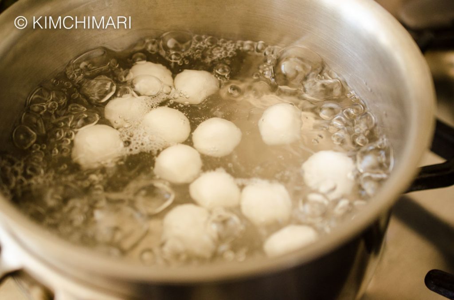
> Camera distance of the white rice ball @ (188, 232)?
281 millimeters
> As seen in the photo, which lies farther from the camera: the spot at (441, 213) or the spot at (196, 188)?
The spot at (441, 213)
> Find the depth of the spot at (54, 194).
304 millimeters
> what is distance of the spot at (38, 24) to the camera
321 millimeters
